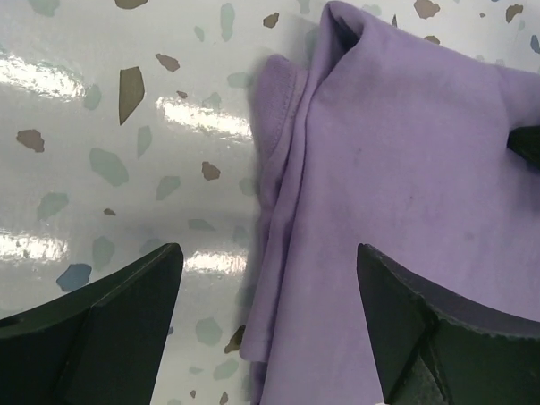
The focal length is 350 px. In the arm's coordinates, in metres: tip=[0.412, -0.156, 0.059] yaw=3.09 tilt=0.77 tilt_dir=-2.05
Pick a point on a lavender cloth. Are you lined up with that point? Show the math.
Lavender cloth: pixel (383, 154)
Going straight down, the gripper lands at: (238, 224)
Gap right in the image ~ 0.086 m
Gap up in the image ~ 0.038 m
Image right, in the arm's axes = (cos(yaw), sin(yaw)) = (cos(3.09), sin(3.09)) = (-0.999, 0.052)
Image up, in the arm's axes = (-sin(yaw), cos(yaw)) = (-0.052, -0.999)
Move = gap right * image right + gap up * image up = 0.086 * (-0.999, 0.052) + 0.038 * (-0.052, -0.999) = (-0.088, -0.033) m
New position = tip + move = (0.412, -0.156) + (-0.088, -0.033) = (0.324, -0.189) m
Length of the move = sqrt((-0.088)**2 + (-0.033)**2) = 0.094 m
Lined up (within 0.02 m)? 0.094 >= 0.02, so no
